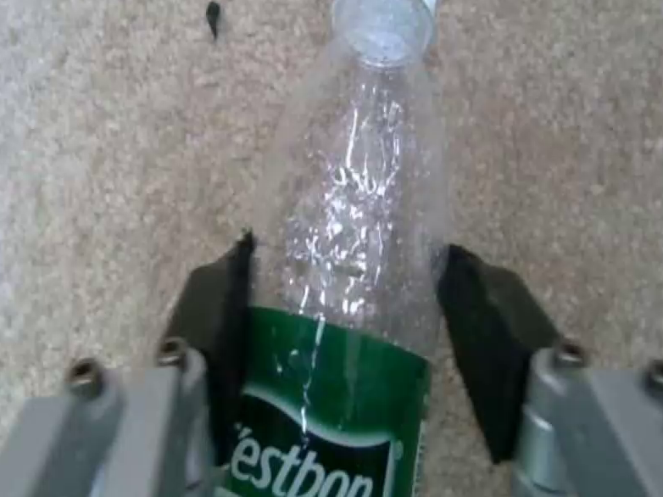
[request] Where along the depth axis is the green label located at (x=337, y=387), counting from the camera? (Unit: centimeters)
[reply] Approx. 9.9 cm.
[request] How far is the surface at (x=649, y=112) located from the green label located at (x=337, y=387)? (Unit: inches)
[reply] Approx. 5.9 in.
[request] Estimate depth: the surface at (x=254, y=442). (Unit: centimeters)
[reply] Approx. 9.8 cm.
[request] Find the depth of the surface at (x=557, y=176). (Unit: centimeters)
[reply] Approx. 16.4 cm.
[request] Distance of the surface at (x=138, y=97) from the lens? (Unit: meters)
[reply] Approx. 0.175 m.
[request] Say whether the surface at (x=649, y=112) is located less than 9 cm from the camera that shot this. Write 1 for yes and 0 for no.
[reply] 0
